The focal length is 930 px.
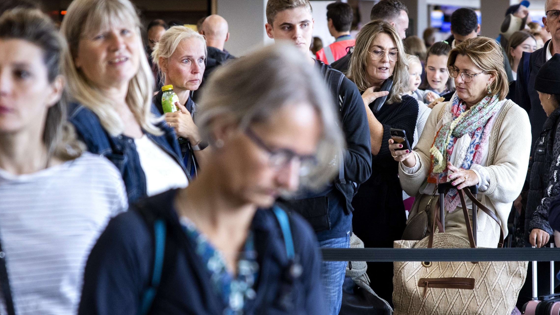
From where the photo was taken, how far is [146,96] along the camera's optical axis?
9.53 feet

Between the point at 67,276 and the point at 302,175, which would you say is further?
the point at 67,276

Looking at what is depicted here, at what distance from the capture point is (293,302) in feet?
5.59

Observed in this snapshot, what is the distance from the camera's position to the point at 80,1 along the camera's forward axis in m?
2.82

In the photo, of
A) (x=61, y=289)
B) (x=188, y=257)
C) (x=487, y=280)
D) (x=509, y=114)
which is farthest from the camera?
(x=509, y=114)

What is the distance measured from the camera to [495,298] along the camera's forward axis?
413 cm

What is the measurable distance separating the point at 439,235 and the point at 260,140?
3.15 metres

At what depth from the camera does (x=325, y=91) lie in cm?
166

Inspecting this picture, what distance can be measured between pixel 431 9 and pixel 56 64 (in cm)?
2954

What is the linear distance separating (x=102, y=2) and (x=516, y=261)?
224cm

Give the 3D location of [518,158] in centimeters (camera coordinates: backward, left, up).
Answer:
(-475, -122, -1)

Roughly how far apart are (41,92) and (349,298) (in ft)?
8.19

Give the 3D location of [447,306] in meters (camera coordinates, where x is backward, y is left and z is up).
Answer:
(-4.18, -0.76, -0.67)

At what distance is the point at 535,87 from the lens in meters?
5.28

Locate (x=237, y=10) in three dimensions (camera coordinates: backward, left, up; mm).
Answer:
(-14467, 655, 2276)

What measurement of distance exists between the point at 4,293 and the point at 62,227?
0.19 metres

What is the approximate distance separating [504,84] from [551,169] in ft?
1.68

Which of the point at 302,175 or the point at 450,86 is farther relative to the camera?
the point at 450,86

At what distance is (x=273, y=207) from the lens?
1806mm

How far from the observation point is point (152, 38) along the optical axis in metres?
10.0

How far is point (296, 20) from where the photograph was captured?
4553 millimetres

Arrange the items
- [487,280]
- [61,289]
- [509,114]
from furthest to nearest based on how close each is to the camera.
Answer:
[509,114], [487,280], [61,289]
